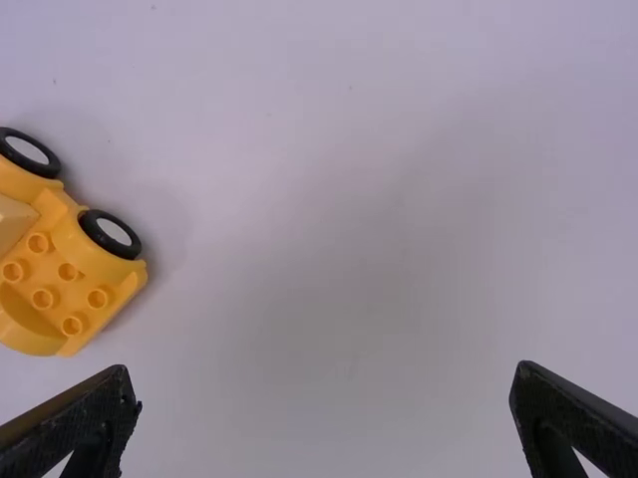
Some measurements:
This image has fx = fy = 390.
Should a stitched panorama frame go on the left or right edge to reveal more space on the car at (72, 266)'s side of the gripper?
left
Were the pale yellow block at (18, 216) moved across to the gripper's other side, would it appear right of the gripper in the image?
yes
